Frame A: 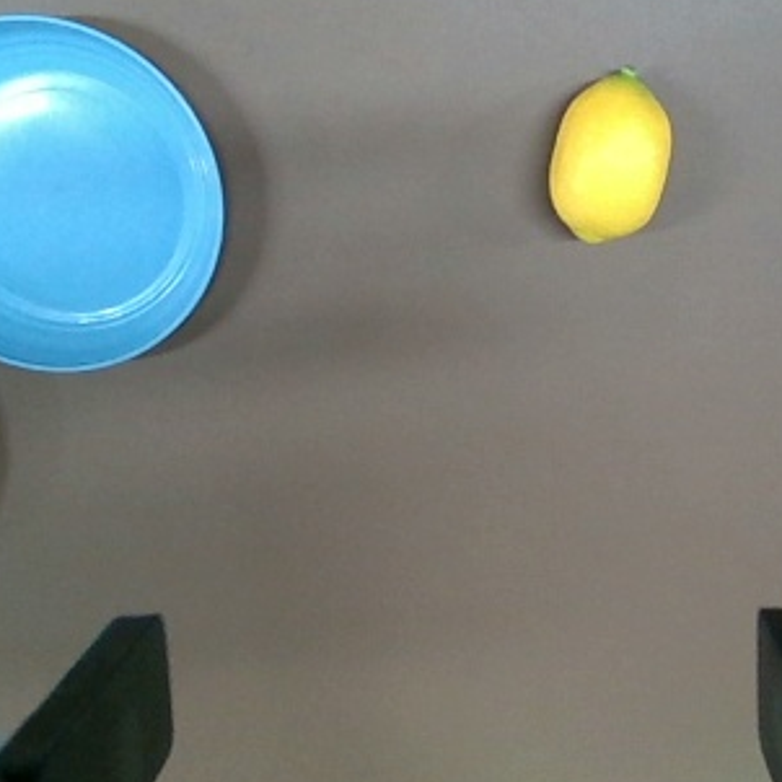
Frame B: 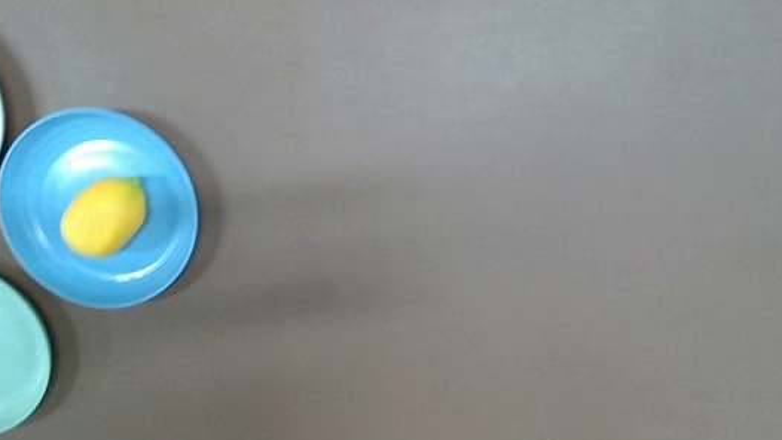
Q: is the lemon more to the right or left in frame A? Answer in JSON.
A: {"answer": "right"}
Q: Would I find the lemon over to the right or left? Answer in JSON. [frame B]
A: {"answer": "left"}
